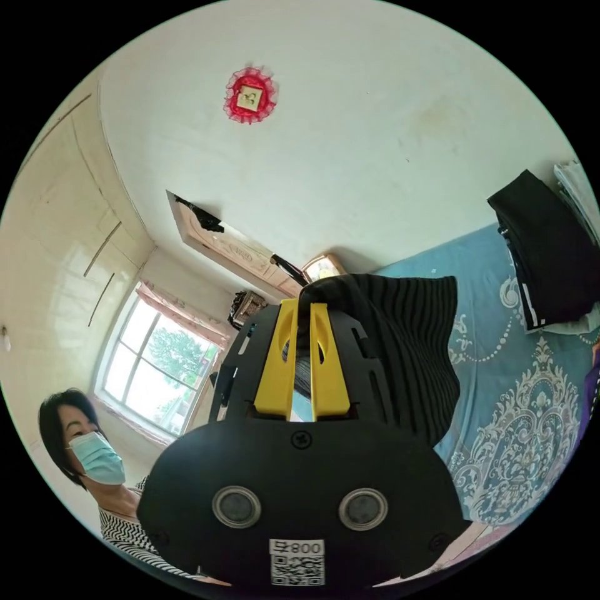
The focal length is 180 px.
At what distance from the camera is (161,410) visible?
7.447ft

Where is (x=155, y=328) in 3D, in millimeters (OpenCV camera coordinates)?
(-2595, 411, 2433)

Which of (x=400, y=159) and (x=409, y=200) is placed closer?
(x=400, y=159)

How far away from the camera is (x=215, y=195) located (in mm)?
886

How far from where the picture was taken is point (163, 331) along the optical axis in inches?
97.79

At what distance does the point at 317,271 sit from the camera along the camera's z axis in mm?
1119

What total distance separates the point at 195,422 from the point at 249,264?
3059 mm

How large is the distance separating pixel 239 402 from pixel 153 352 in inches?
141.47

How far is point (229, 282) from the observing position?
2.330 metres

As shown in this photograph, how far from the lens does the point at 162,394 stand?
2341mm

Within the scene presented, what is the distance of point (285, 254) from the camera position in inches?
47.13

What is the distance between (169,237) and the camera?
5.649ft

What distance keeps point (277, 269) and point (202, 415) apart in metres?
2.990

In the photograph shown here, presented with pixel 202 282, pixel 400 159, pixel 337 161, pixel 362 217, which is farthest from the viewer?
pixel 202 282

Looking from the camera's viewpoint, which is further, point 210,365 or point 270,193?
point 210,365

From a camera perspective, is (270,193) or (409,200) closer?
(409,200)

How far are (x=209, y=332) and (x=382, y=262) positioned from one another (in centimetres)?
261.8

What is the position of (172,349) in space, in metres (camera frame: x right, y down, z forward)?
(-2.285, 0.780, 2.519)

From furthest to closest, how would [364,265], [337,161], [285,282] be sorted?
[285,282], [364,265], [337,161]

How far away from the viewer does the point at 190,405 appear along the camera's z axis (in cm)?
252.9

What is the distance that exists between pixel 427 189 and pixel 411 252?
32.6 centimetres

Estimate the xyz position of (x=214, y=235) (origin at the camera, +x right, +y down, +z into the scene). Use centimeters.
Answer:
(-83.8, -65.8, 147.9)

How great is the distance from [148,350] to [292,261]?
309.1 cm
